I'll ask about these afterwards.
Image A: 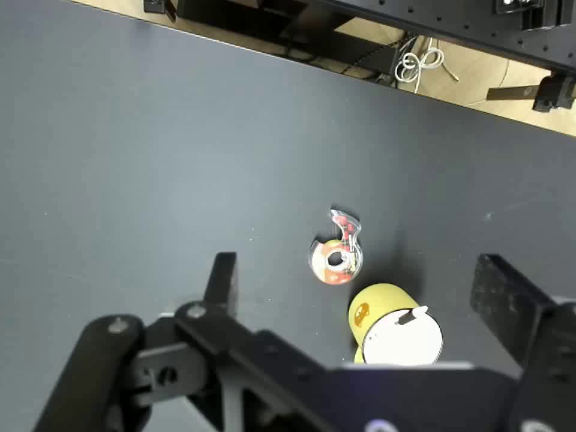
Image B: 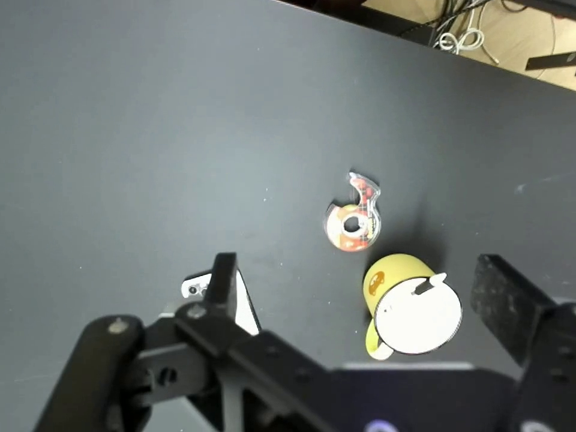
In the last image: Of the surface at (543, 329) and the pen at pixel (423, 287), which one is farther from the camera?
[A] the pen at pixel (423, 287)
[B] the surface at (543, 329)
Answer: [A] the pen at pixel (423, 287)
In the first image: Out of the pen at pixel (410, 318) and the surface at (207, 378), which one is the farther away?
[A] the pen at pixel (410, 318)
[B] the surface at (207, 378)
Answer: [A] the pen at pixel (410, 318)
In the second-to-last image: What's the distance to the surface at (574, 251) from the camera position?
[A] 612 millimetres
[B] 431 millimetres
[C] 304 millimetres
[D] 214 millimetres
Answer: [A] 612 millimetres
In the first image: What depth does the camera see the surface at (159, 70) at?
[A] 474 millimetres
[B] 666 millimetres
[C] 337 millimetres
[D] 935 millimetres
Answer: [A] 474 millimetres
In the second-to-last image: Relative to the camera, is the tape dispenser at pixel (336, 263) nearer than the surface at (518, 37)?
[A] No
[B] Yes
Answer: [A] No
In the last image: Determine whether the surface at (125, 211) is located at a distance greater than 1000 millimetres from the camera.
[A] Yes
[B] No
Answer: [B] No
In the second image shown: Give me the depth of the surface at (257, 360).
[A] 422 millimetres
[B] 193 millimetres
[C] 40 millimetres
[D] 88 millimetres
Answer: [D] 88 millimetres
